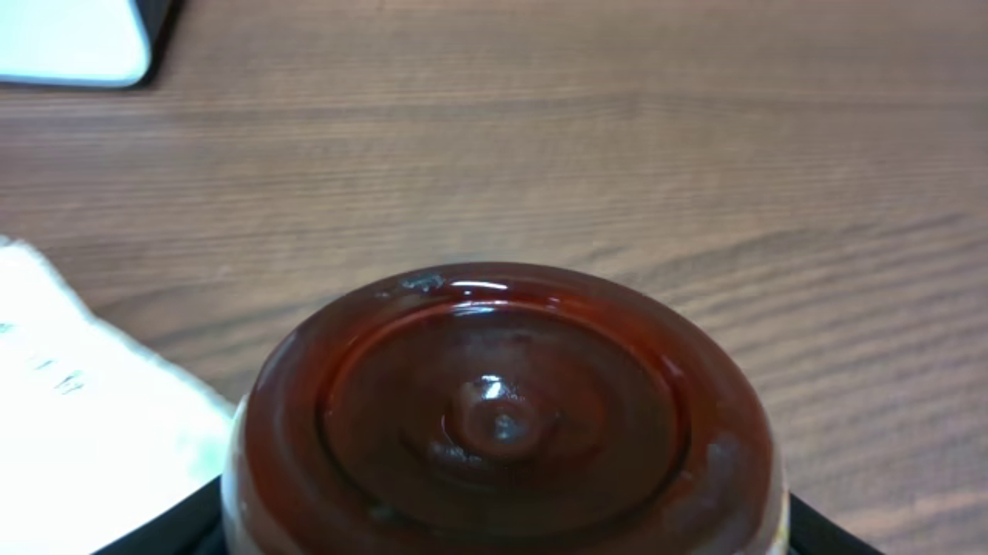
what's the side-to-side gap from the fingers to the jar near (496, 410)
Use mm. 1mm right
